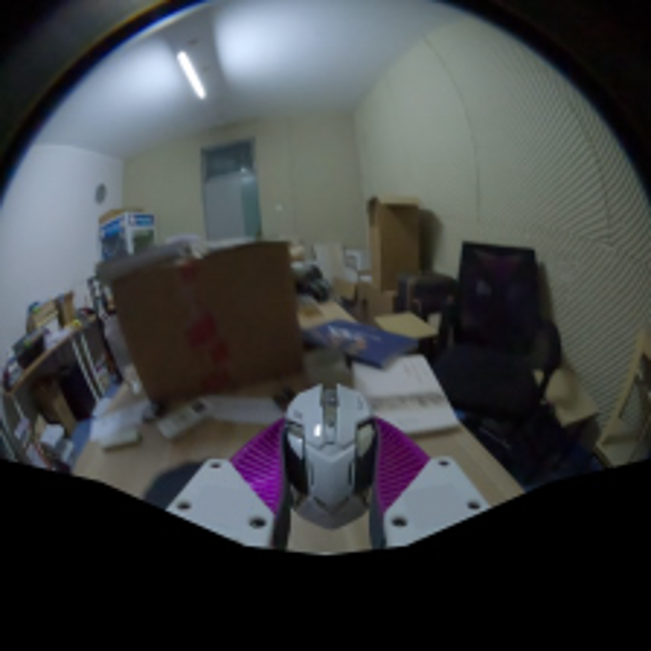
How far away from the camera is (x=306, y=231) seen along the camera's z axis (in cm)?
360.1

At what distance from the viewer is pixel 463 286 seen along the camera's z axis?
1204mm

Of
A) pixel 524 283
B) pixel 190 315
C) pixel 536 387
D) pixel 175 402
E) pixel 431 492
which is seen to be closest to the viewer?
pixel 431 492

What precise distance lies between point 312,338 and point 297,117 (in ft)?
13.055

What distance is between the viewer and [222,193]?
3.191 metres

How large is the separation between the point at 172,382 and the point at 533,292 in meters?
1.520

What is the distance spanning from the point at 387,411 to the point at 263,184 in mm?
3744

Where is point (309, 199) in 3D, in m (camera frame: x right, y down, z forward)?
(-0.243, -1.864, 3.445)

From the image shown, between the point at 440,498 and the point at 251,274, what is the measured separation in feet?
1.632

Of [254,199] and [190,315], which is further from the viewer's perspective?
[254,199]

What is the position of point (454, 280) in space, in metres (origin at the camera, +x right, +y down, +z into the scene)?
(0.967, -0.333, 1.717)

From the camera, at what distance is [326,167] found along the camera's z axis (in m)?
3.315

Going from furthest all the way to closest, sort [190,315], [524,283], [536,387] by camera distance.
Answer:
[524,283] → [536,387] → [190,315]

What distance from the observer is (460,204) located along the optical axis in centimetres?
155.3

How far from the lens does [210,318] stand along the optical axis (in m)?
0.491

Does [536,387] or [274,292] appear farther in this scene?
[536,387]

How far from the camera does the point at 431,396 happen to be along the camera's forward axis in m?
0.441

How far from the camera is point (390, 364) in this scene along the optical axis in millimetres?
567

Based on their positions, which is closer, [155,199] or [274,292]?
[274,292]

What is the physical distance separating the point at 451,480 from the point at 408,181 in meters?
2.709

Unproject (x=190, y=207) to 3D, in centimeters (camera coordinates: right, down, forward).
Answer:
(-205.8, -177.8, 315.8)

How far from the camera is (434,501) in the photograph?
0.235 ft

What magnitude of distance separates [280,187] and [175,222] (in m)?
1.709
